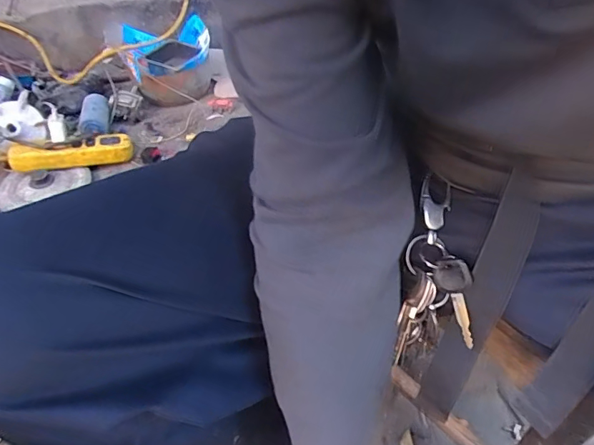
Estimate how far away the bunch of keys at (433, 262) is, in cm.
34.8
